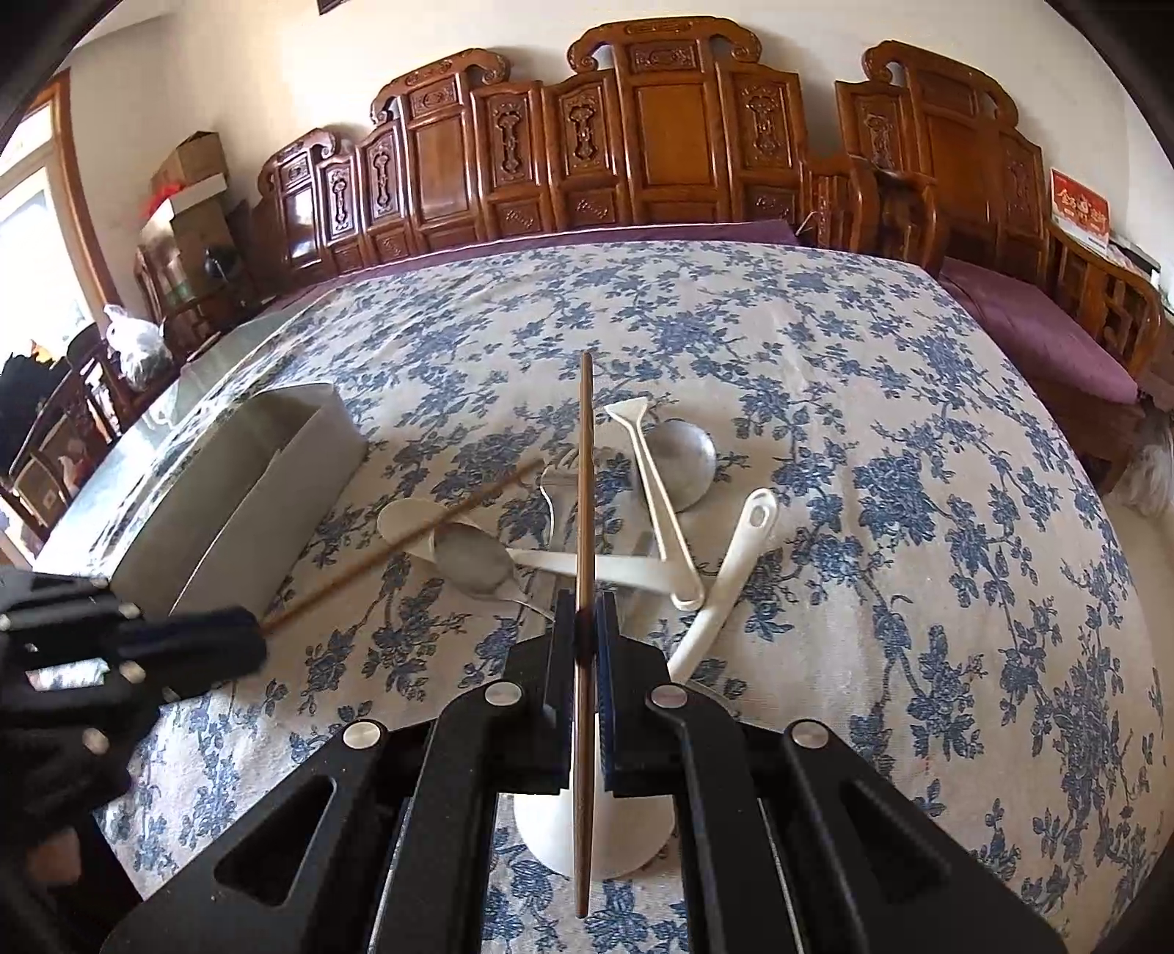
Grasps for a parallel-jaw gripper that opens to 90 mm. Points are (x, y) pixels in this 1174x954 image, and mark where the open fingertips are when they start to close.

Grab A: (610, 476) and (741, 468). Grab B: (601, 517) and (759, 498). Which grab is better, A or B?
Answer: A

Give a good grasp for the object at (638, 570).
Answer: [[619, 497], [737, 490]]

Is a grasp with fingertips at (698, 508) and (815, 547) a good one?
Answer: Yes

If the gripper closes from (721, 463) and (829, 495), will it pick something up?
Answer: No

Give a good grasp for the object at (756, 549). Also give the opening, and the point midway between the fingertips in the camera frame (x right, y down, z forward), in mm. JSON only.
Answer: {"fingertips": [[696, 511], [812, 557]], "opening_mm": 59, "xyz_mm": [76, 17, 194]}

